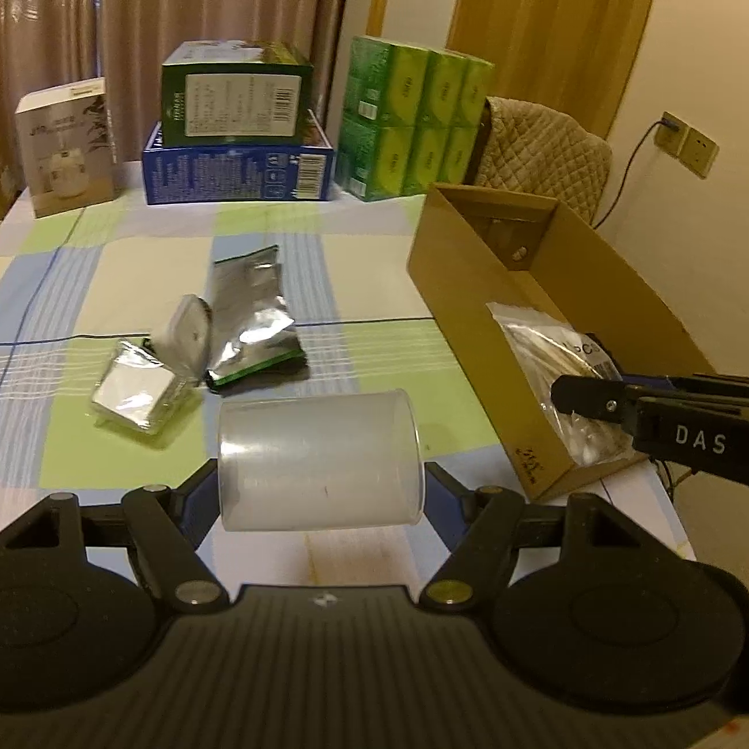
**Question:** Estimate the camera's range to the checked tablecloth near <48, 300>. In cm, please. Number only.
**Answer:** 42.6

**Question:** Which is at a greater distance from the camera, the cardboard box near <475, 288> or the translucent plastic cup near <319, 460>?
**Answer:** cardboard box

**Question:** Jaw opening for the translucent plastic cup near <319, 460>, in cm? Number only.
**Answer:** 4.7

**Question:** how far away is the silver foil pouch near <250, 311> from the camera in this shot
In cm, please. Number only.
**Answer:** 38.3

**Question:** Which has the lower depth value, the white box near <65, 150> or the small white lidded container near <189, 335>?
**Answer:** small white lidded container

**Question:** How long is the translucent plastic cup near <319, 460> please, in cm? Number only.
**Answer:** 6.8

